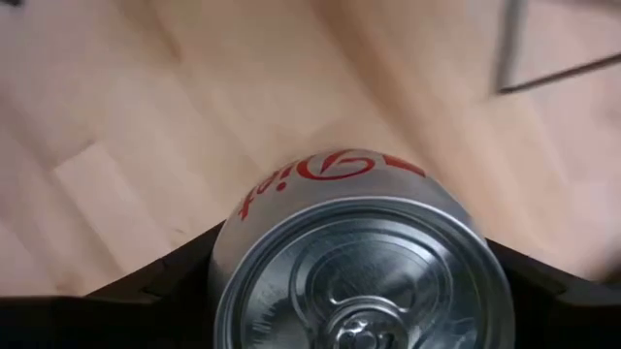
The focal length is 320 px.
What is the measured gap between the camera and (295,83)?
0.26 m

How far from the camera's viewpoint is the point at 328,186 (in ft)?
0.23

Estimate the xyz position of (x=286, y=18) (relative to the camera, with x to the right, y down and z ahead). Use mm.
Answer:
(-17, -130, 259)

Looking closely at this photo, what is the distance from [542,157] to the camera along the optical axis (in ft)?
0.95

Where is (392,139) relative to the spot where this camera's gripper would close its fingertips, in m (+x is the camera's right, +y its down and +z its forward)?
(0.063, -0.051, 0.164)

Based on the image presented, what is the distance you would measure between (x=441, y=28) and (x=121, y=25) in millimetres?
264

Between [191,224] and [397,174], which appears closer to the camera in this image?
[397,174]

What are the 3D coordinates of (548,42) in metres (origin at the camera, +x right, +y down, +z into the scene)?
(0.221, -0.124, 0.286)

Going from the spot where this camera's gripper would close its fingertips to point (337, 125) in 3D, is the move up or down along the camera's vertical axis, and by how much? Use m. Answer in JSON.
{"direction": "up", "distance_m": 0.062}

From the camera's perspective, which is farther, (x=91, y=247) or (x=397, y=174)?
(x=91, y=247)

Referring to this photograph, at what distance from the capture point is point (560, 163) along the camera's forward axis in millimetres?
293

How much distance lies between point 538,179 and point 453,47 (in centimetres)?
14.6

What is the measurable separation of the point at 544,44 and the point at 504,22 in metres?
0.04

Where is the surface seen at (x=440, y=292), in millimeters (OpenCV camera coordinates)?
(30, 26, 70)

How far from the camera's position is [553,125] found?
29.0cm

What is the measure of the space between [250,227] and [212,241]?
0.073 ft

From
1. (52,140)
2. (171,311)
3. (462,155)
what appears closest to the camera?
(171,311)

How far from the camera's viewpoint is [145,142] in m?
0.25

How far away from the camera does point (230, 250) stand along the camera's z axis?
0.07 metres

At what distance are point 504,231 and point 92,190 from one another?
13.99 inches

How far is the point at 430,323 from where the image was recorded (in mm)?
70

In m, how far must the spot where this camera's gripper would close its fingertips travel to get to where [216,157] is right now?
0.17

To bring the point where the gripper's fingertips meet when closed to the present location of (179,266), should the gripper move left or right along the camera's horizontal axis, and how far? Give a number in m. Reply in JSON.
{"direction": "left", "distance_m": 0.039}

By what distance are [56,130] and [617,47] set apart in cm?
49.6

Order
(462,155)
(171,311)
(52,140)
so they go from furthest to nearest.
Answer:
(462,155) > (52,140) > (171,311)

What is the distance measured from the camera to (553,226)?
11.57 inches
